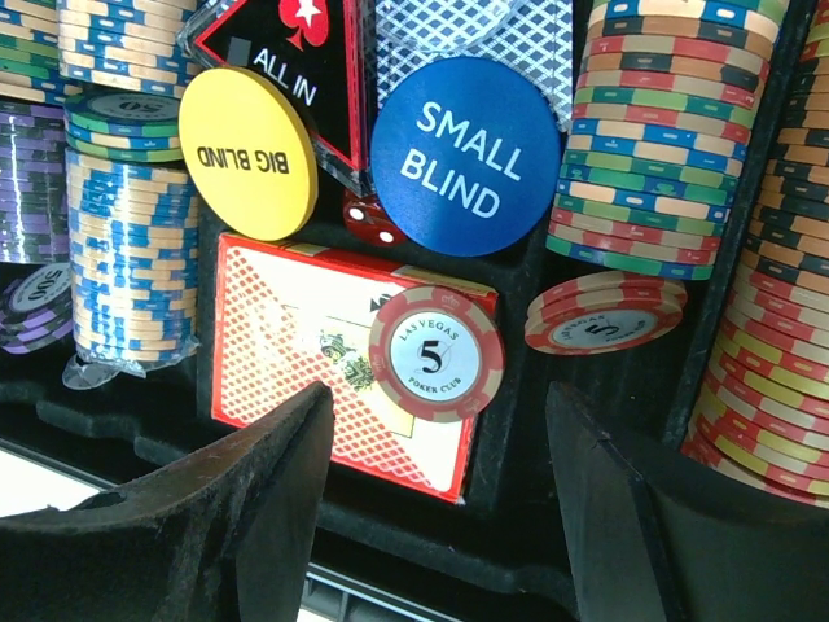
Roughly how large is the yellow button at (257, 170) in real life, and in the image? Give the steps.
Real span ~ 4.7 cm
Opposite edges: (207, 70), (289, 234)
Apparent span = sqrt((289 - 207)**2 + (234 - 70)**2) = 183 px
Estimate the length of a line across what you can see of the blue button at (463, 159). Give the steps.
Real span ~ 4.8 cm
Opposite edges: (444, 253), (484, 60)
Apparent span = sqrt((484 - 444)**2 + (253 - 60)**2) = 197 px
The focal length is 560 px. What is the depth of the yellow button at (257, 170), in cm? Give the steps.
Distance = focal length * real span / apparent span = 560 * 4.7 / 183 = 14.4 cm
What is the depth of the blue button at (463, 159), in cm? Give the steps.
Distance = focal length * real span / apparent span = 560 * 4.8 / 197 = 13.6 cm
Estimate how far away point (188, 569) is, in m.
0.066
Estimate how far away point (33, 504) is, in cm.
28.0
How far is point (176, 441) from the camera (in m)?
0.186
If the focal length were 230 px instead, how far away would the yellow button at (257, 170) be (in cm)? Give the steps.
Distance = focal length * real span / apparent span = 230 * 4.7 / 183 = 5.9 cm
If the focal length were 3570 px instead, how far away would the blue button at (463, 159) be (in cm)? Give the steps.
Distance = focal length * real span / apparent span = 3570 * 4.8 / 197 = 87.0 cm
